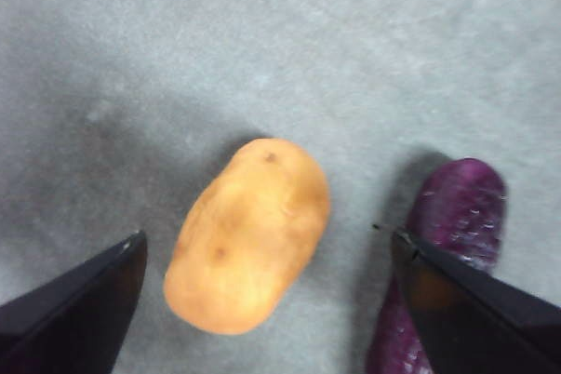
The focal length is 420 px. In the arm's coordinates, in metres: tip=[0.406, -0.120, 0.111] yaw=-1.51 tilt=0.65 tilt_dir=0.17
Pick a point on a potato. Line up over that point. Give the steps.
Potato: pixel (249, 236)
Going straight down, the gripper lands at: (280, 253)
Error right in the picture ≈ -0.012 m
Error up in the picture ≈ 0.007 m
Picture right, in the arm's axes = (cos(yaw), sin(yaw)) = (cos(-1.51), sin(-1.51)) = (0.061, -0.998)
Picture up, in the arm's axes = (-sin(yaw), cos(yaw)) = (0.998, 0.061)
Move = error right × picture right + error up × picture up = -0.012 × (0.061, -0.998) + 0.007 × (0.998, 0.061) = (0.006, 0.012) m
Goal = tip + move = (0.406, -0.120) + (0.006, 0.012) = (0.412, -0.108) m
Length of the move = √(0.006² + 0.012²) = 0.013 m
Lined up to begin with (within 0.02 m)? 0.013 < 0.02, so yes
